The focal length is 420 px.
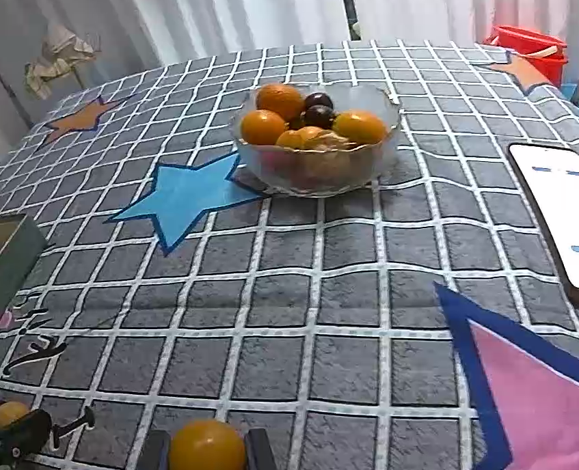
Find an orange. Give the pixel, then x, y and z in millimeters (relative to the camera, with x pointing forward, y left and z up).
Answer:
(208,458), at (93, 19, -56)

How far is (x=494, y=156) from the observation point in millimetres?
321

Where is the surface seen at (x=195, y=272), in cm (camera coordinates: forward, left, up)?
(26.1, 6.0, -2.4)

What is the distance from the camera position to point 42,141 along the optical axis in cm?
52.2

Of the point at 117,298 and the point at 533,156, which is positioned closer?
the point at 117,298

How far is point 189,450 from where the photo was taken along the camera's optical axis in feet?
0.307

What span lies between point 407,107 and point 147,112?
30.5cm

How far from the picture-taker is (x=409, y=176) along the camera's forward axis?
0.301 metres

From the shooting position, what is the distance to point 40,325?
9.55 inches

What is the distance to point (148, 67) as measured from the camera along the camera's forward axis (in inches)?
64.30

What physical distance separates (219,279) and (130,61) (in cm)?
170.0

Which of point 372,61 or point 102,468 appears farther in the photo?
point 372,61

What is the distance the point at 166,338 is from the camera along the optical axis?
22.3 centimetres

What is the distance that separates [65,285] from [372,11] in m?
1.522

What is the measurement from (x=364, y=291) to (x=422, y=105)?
0.842 feet

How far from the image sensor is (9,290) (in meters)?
0.271

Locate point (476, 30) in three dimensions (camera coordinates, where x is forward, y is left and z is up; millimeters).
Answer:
(1382, -749, 826)

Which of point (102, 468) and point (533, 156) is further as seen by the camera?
point (533, 156)
